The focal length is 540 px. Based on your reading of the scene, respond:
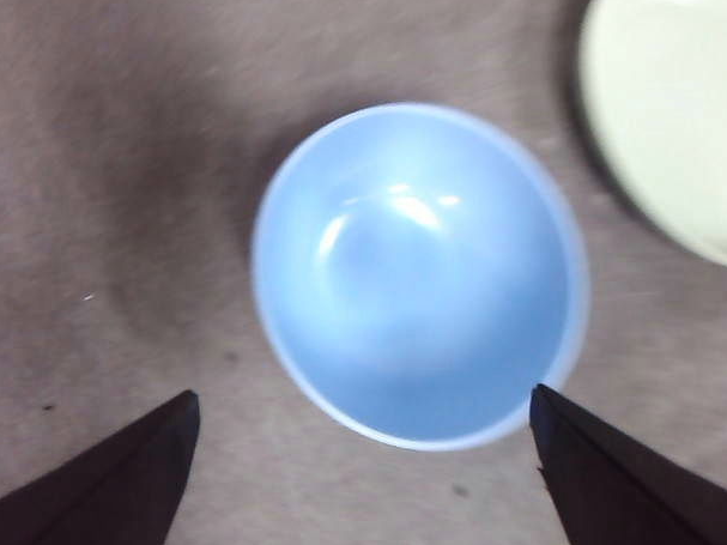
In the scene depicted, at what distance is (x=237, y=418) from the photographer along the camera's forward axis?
24.2cm

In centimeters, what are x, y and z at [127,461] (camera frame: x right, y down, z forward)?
(-4.0, 3.2, 9.2)

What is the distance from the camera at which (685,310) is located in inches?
12.21

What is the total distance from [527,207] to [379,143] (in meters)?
0.074

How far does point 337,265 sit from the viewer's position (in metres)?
0.255

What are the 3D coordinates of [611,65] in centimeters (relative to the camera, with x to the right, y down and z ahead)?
(14.4, -12.1, 31.7)

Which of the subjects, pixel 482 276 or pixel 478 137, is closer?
pixel 478 137

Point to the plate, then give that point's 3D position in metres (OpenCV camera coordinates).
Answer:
(670,116), at (0.182, -0.093, 0.324)

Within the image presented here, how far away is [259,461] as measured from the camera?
0.241 m

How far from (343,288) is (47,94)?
0.511 feet

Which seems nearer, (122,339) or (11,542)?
(11,542)

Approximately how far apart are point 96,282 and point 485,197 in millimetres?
178

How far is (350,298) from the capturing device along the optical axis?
25.5cm

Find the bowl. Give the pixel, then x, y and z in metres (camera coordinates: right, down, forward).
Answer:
(420, 273), at (0.028, 0.001, 0.266)

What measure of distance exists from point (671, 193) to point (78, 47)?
31.8 cm

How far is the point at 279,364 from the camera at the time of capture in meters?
0.250

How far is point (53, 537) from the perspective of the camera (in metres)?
0.075

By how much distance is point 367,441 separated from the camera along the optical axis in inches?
10.02

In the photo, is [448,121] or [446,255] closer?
[448,121]
